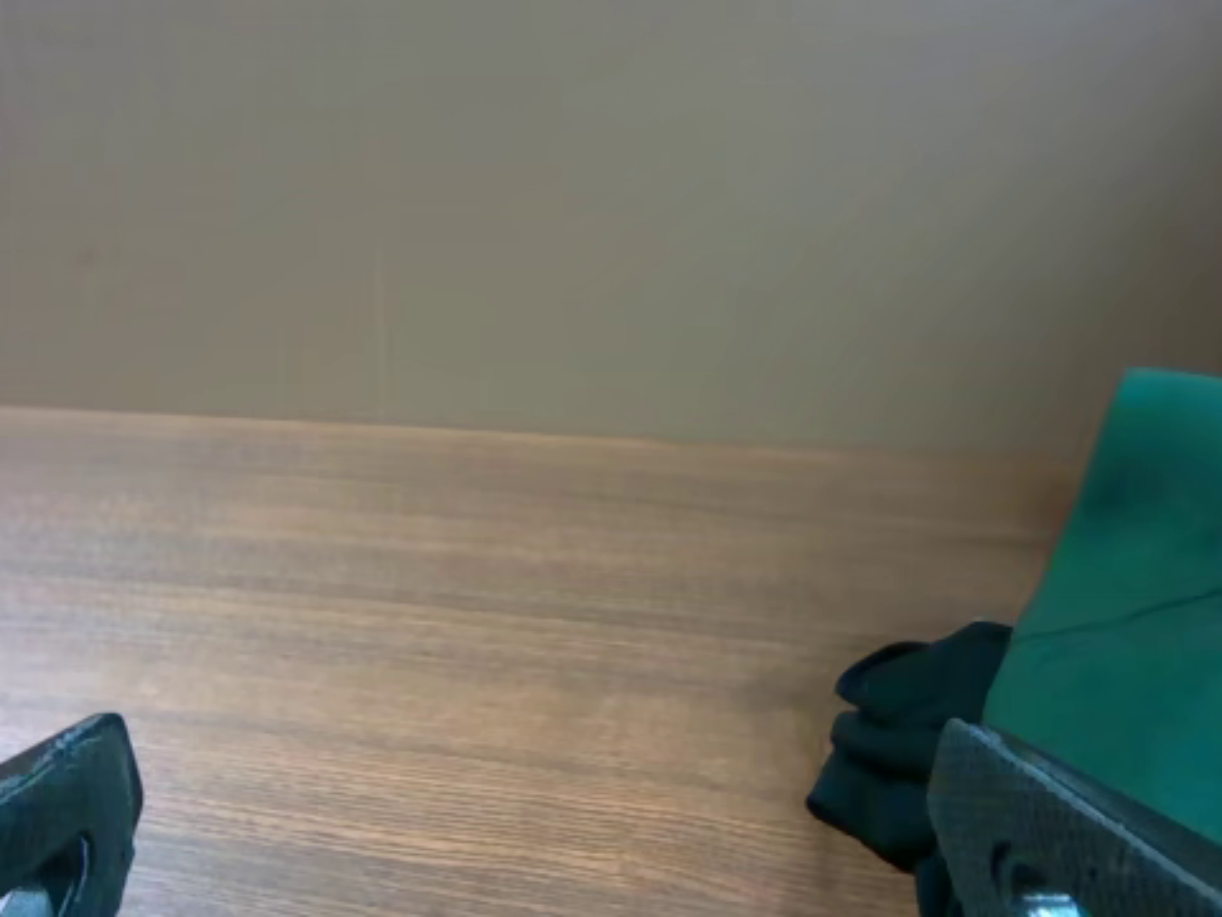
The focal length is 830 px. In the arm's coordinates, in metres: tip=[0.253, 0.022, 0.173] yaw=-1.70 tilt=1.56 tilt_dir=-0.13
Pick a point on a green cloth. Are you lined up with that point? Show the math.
Green cloth: pixel (1187, 676)
Going straight down, the gripper lands: below the image
Error right in the image ≈ 0.155 m
Error up in the image ≈ 0.088 m
Image right, in the arm's axes = (cos(yaw), sin(yaw)) = (cos(-1.70), sin(-1.70)) = (-0.129, -0.992)
Image up, in the arm's axes = (-sin(yaw), cos(yaw)) = (0.992, -0.129)
Move = error right × image right + error up × image up = 0.155 × (-0.129, -0.992) + 0.088 × (0.992, -0.129) = (0.067, -0.165) m
New position = tip + move = (0.253, 0.022) + (0.067, -0.165) = (0.320, -0.143) m
Distance to move = √(0.067² + (-0.165)²) = 0.178 m
Lined up (within 0.02 m)? 0.178 ≥ 0.02, so no
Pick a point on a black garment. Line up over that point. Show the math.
Black garment: pixel (922, 683)
Going straight down, the gripper lands: below the image
Error right in the image ≈ 0.136 m
Error up in the image ≈ 0.170 m
Image right, in the arm's axes = (cos(yaw), sin(yaw)) = (cos(-1.70), sin(-1.70)) = (-0.129, -0.992)
Image up, in the arm's axes = (-sin(yaw), cos(yaw)) = (0.992, -0.129)
Move = error right × image right + error up × image up = 0.136 × (-0.129, -0.992) + 0.170 × (0.992, -0.129) = (0.151, -0.157) m
New position = tip + move = (0.253, 0.022) + (0.151, -0.157) = (0.404, -0.135) m
Distance to move = √(0.151² + (-0.157)²) = 0.218 m
Lined up before the move (within 0.02 m)? 0.218 ≥ 0.02, so no
